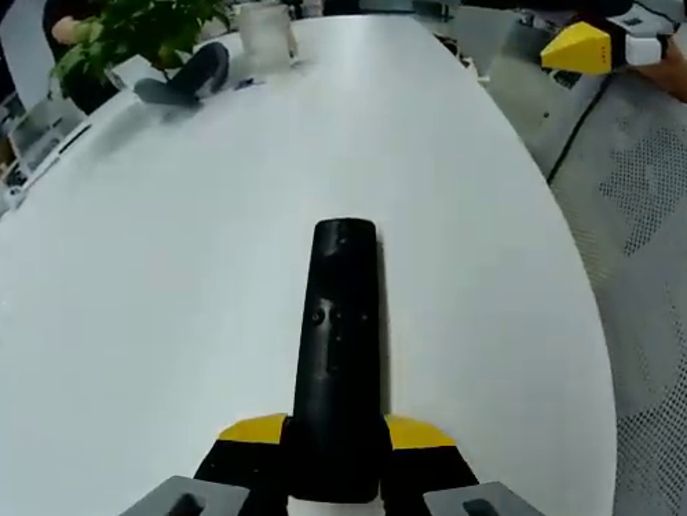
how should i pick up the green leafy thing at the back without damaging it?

hold the pot, not the leaves

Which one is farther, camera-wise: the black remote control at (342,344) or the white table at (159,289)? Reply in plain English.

That's the white table.

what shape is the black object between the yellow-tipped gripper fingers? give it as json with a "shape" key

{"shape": "long rounded bar"}

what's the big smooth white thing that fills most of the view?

a table

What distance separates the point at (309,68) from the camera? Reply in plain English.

Looks like 16.6 inches.

